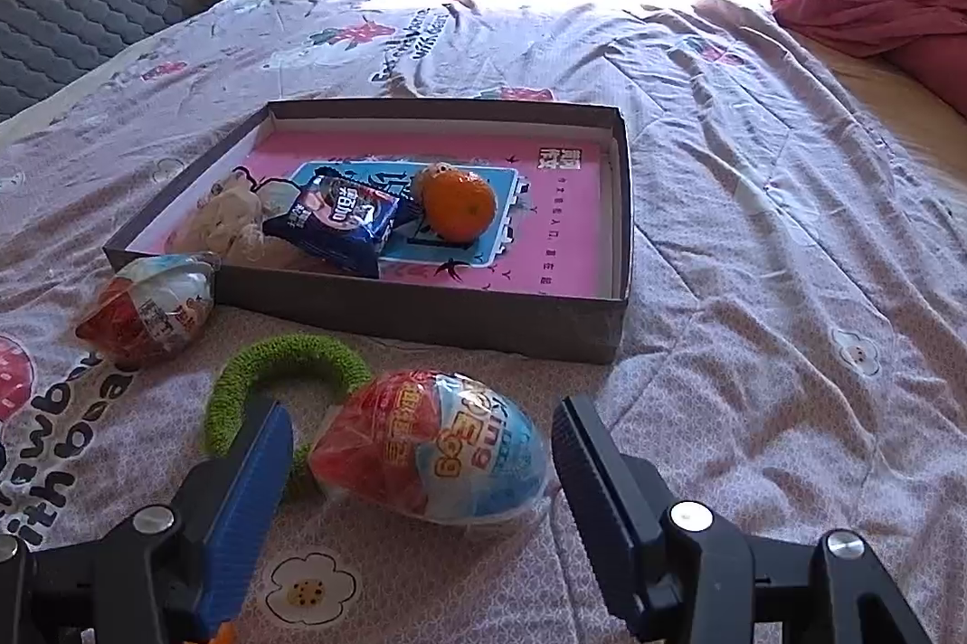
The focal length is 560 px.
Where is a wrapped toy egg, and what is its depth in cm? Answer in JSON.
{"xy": [433, 460], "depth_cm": 16.1}
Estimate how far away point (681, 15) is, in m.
0.651
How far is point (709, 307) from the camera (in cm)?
25.8
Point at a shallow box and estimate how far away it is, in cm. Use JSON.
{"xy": [503, 324], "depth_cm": 24.8}
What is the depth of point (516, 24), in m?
0.651
